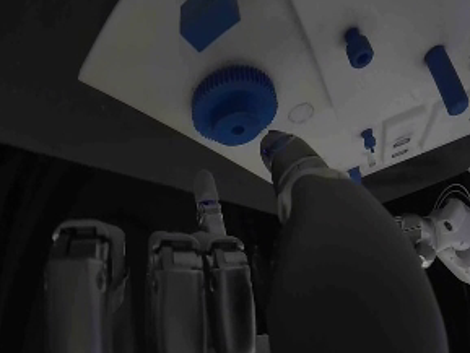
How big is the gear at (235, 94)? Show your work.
Actual size ≈ 4.9 cm
Edges: (235, 65), (235, 145)
Apparent size = 145 − 65 = 80 px
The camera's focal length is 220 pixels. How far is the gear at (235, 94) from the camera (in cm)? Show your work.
Depth = focal length × actual size / apparent size = 220 × 4.9 / 80 = 13.5 cm
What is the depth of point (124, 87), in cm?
11.4
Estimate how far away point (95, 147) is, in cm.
16.2
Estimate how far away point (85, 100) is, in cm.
11.7
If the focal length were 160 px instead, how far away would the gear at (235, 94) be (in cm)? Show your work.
Depth = focal length × actual size / apparent size = 160 × 4.9 / 80 = 9.8 cm
